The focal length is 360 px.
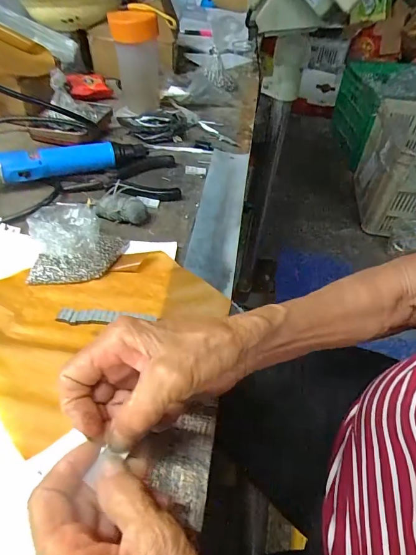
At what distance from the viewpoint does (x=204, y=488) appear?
23.7 centimetres

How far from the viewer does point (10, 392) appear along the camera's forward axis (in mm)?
262

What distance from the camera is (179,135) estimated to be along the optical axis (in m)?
0.574

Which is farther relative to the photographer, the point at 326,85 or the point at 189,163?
the point at 326,85

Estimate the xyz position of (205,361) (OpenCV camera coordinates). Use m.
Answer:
(-0.001, 0.046, 0.197)

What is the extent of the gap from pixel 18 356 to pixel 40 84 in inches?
17.60

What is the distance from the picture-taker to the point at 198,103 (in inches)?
26.23

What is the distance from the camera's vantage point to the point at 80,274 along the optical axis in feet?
1.158

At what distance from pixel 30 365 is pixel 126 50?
55.3 centimetres

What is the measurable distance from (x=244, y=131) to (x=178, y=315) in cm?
41.8

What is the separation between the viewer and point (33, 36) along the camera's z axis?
2.229 feet

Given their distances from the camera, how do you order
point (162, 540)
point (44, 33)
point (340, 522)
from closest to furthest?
point (162, 540)
point (340, 522)
point (44, 33)

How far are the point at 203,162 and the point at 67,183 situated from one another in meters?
0.194

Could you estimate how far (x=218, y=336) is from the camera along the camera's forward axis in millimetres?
207

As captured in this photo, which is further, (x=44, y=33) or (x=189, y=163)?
(x=44, y=33)

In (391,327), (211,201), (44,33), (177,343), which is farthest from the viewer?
(44,33)

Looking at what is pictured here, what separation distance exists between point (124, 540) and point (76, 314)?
0.203m

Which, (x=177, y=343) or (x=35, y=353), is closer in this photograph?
(x=177, y=343)

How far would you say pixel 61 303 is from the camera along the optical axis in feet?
1.104

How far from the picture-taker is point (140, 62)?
0.617m

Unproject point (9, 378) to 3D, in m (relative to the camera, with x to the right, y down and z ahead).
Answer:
(-0.148, 0.075, 0.268)

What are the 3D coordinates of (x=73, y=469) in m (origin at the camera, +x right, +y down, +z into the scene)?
(-0.069, 0.098, 0.184)
